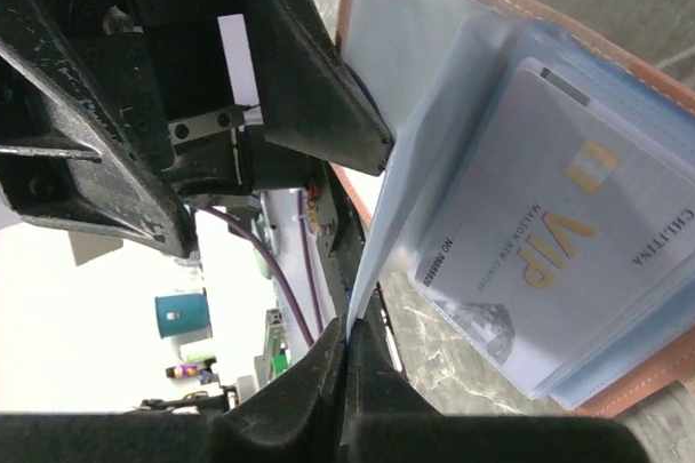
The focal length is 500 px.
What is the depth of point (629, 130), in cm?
10.3
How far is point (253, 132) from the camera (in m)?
0.43
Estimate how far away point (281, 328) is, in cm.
89.7
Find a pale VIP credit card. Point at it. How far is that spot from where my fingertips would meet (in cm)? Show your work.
Where the fingertips would meet: pixel (350, 328), depth ≈ 14.9 cm
Pale VIP credit card: pixel (572, 220), depth ≈ 12.2 cm
Ahead = object depth - fingertip depth = 12.2 - 14.9 = -2.7 cm
Right of the fingertips ≈ 5.5 cm
Down from the fingertips ≈ -3.0 cm
Straight-line distance = sqrt(ahead^2 + right^2 + down^2) = sqrt((-2.7)^2 + 5.5^2 + (-3.0)^2) = 6.8 cm
